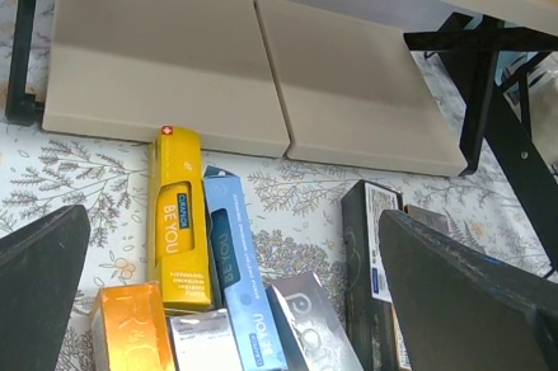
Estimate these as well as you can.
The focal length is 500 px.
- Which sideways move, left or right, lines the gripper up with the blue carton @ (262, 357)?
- Right
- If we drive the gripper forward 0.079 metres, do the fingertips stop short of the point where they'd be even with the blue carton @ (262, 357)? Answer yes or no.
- No
